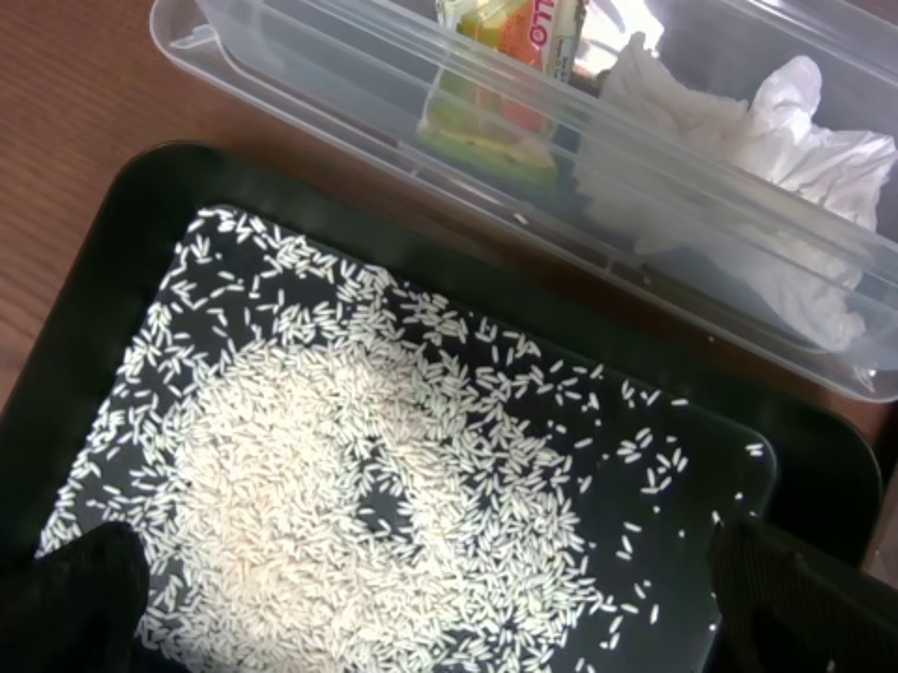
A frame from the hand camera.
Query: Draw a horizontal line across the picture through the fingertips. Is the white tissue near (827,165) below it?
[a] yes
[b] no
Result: [b] no
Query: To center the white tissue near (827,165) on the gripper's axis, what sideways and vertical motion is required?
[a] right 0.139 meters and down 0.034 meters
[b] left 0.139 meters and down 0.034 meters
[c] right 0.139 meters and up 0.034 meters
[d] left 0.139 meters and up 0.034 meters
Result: [c] right 0.139 meters and up 0.034 meters
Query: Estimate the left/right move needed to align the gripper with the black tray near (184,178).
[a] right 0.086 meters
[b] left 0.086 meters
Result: [b] left 0.086 meters
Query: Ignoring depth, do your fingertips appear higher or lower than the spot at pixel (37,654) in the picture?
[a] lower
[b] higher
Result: [b] higher
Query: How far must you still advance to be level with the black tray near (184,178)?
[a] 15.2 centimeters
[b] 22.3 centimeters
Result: [a] 15.2 centimeters
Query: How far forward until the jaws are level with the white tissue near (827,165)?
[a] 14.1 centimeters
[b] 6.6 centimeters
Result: [a] 14.1 centimeters
